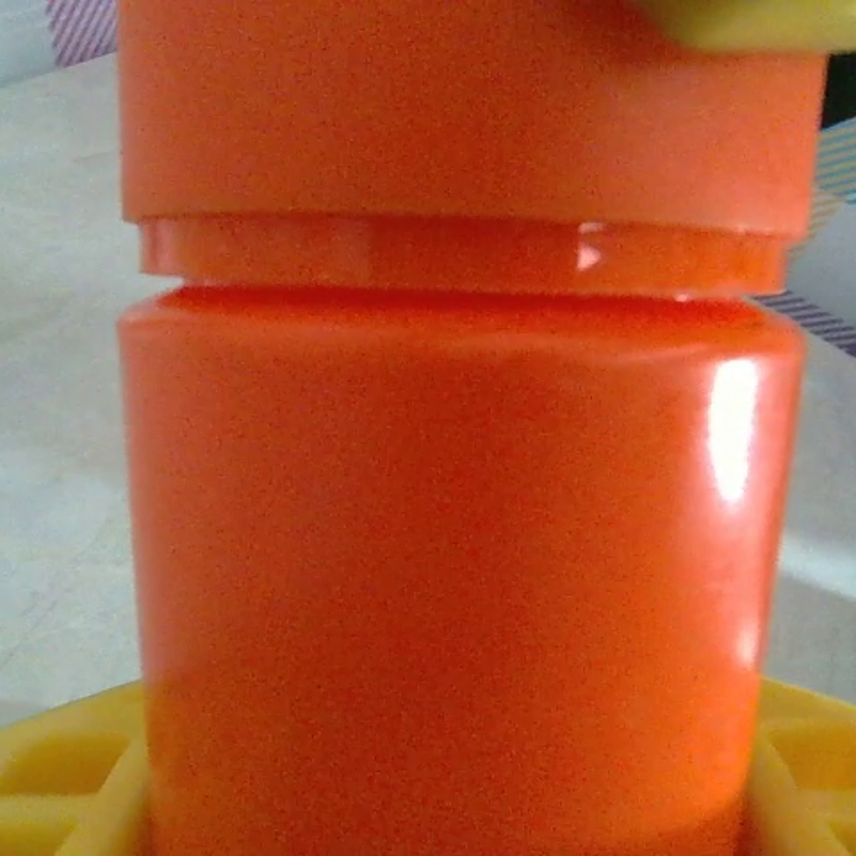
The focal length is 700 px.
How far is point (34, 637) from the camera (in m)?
0.28
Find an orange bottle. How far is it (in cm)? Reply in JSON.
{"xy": [462, 402], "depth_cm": 4.7}
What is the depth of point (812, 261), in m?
0.61
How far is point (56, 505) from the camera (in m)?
0.31
